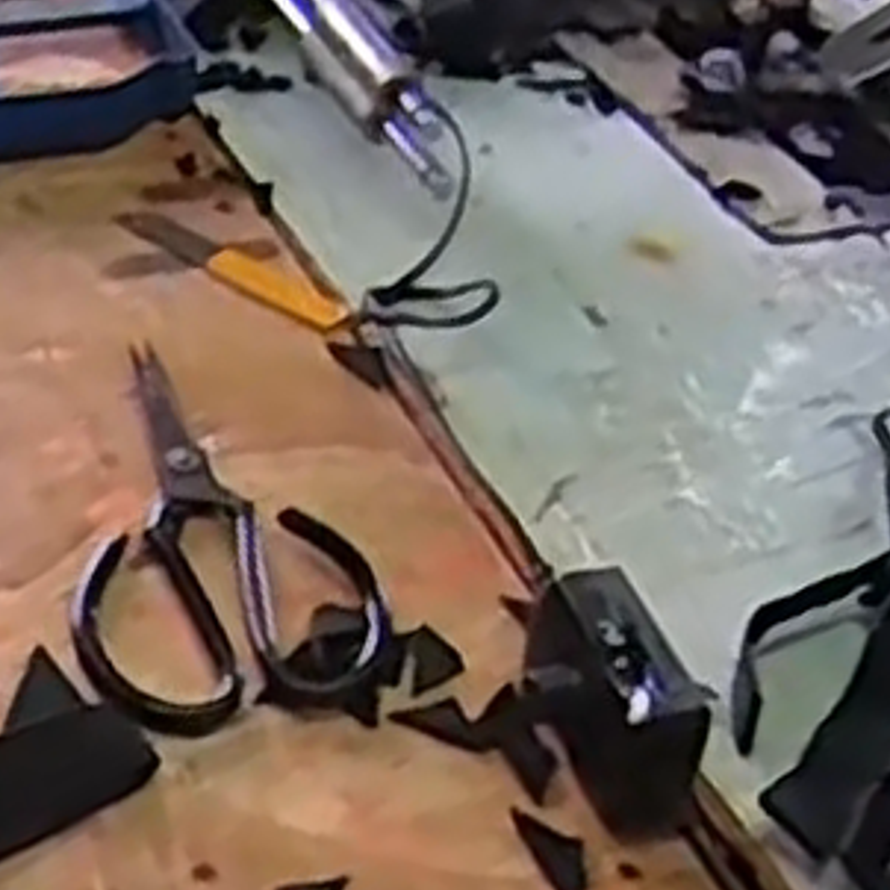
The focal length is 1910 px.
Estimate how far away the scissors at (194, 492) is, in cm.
67.2
